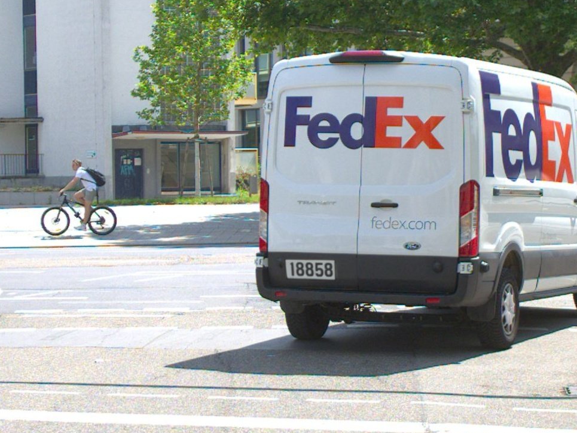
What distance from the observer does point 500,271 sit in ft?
55.4

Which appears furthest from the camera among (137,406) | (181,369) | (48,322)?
(48,322)

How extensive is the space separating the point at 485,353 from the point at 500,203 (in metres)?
1.37

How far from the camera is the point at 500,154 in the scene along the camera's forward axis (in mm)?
16969

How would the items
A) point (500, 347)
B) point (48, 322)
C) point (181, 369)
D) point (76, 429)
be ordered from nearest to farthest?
point (76, 429)
point (181, 369)
point (500, 347)
point (48, 322)

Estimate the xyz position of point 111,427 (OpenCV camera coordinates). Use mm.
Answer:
(-1070, 1271, 12382)

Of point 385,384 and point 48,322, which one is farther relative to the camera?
point 48,322

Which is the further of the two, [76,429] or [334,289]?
[334,289]

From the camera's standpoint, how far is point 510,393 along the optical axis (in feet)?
48.3

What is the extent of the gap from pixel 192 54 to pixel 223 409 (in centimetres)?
5275

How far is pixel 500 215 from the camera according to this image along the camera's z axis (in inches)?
669

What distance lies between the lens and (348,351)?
17.4 m

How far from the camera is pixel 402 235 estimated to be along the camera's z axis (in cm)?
1683

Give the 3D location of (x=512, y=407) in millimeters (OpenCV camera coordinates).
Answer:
(1510, 1281, 13906)

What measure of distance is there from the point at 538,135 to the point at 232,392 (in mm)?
4842

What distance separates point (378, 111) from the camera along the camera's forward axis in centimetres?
1693

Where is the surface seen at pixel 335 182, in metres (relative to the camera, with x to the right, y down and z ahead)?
(0.39, -0.28, 17.11)

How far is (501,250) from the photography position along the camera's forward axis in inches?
674

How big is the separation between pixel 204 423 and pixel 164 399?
1320 mm

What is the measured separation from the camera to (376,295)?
55.7 feet

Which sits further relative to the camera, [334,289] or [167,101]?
[167,101]

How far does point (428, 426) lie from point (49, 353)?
222 inches

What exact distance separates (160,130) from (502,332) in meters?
60.0
